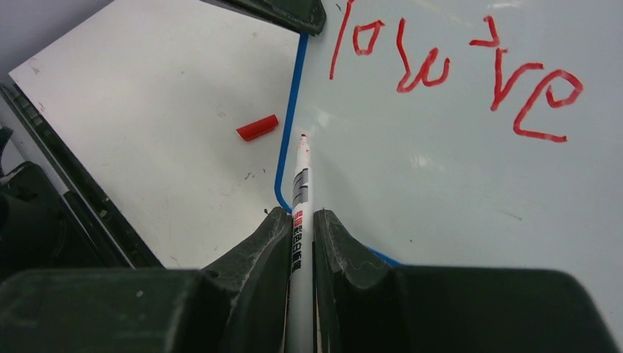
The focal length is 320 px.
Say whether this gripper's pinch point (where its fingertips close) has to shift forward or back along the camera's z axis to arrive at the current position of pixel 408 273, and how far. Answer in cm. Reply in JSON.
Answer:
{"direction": "back", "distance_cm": 11.7}

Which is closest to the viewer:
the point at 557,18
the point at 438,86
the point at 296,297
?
the point at 296,297

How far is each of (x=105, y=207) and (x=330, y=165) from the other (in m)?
0.24

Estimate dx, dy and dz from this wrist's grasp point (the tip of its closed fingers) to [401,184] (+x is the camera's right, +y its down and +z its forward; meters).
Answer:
(0.063, -0.013, 0.059)

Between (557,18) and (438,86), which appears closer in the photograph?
(557,18)

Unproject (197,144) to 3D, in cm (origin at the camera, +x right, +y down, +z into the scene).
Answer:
(-11.8, -3.3, 33.6)

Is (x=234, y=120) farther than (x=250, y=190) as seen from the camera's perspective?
Yes

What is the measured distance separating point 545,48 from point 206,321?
0.607ft

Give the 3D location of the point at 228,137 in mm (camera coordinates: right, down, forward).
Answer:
(-84, -40, 334)

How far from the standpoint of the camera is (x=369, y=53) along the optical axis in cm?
18.8

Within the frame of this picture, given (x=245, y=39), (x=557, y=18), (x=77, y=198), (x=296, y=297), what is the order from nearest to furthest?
(x=296, y=297) < (x=557, y=18) < (x=77, y=198) < (x=245, y=39)

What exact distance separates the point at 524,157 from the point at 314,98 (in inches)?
5.07

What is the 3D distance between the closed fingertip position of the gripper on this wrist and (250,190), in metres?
0.16

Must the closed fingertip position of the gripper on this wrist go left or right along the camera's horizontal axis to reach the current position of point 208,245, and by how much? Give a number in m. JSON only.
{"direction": "left", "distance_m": 0.087}

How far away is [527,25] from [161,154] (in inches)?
12.72

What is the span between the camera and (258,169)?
313mm

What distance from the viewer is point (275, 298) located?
0.07 meters

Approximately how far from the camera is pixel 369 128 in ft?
0.67

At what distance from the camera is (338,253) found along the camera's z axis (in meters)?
0.09

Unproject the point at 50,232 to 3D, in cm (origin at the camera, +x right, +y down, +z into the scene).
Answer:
(-23.2, 5.0, 28.2)

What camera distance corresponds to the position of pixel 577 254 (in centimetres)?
17.5

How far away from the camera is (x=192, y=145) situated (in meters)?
0.34

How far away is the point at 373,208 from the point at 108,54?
0.41 m

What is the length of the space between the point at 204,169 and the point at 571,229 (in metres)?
0.29

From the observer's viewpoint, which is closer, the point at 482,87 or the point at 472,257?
the point at 482,87

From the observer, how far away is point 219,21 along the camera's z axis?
417 millimetres

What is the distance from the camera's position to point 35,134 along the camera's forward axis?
375 mm
